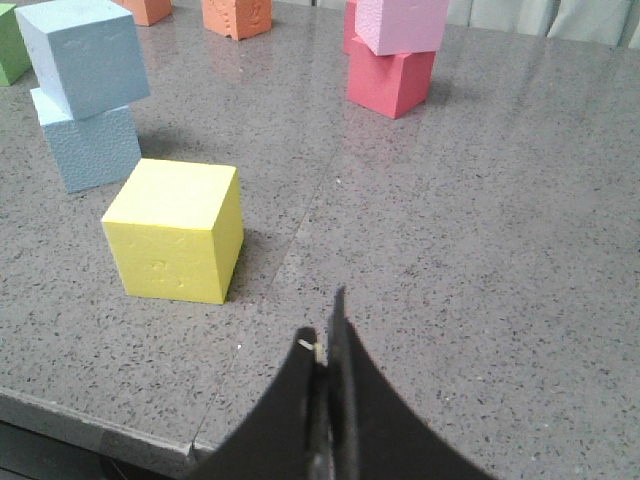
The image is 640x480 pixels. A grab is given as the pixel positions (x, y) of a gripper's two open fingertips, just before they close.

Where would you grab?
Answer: [[104, 247], [253, 215]]

